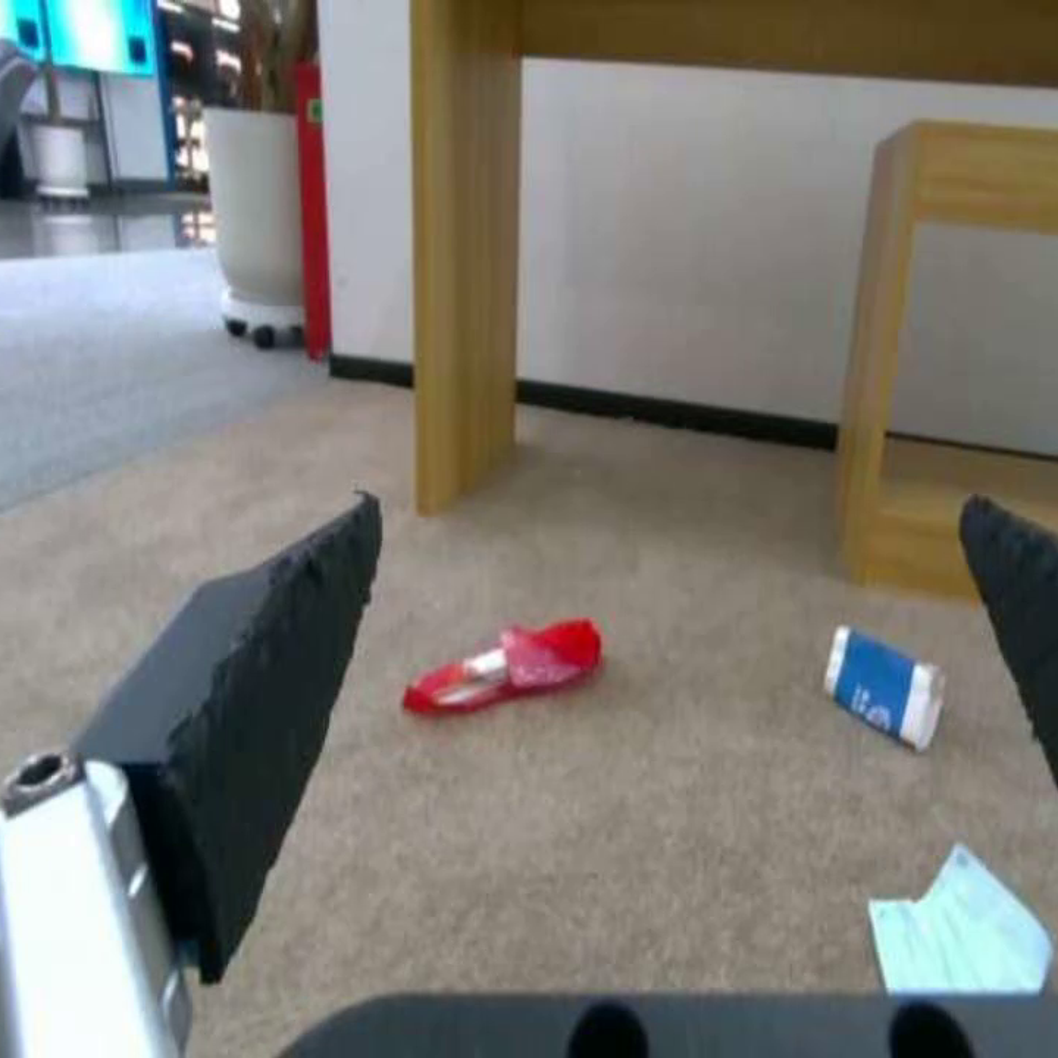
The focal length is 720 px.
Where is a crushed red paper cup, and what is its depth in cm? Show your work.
Pixel: (529, 663)
Opposite edges: (406, 691), (600, 641)
Apparent size = √((600 - 406)² + (691 - 641)²) = 200 px
Real size ≈ 21.3 cm
Distance = focal length × real size / apparent size = 720 × 21.3 / 200 = 76.7 cm
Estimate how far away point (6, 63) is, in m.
5.177
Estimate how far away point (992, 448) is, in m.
1.581
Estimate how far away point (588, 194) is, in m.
1.645
